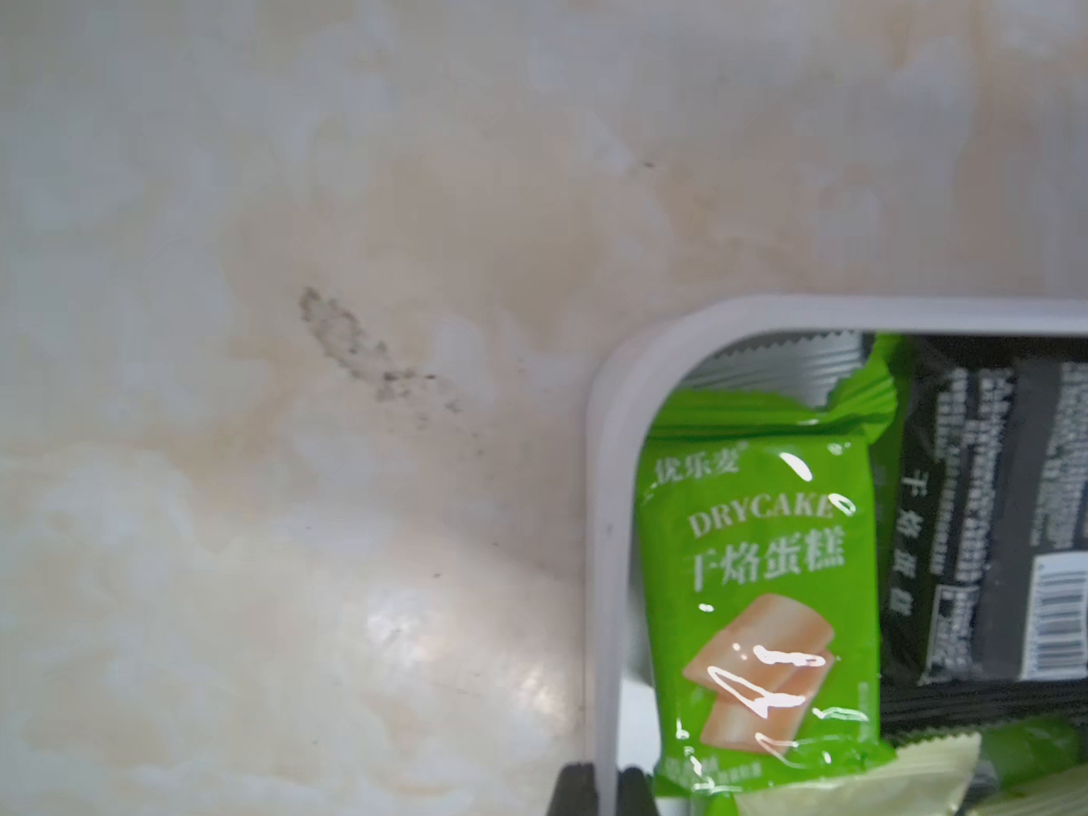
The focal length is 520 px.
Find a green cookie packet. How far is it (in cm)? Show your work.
Position in the image: (753, 479)
Edge pixels: (760, 393), (792, 782)
Size in pixels = sqrt((792 - 760)^2 + (782 - 393)^2) = 390 px
Real size ≈ 6.9 cm
Distance = focal length * real size / size in pixels = 520 * 6.9 / 390 = 9.2 cm
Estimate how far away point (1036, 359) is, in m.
0.097
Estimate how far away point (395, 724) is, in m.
0.134
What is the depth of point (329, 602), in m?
0.126
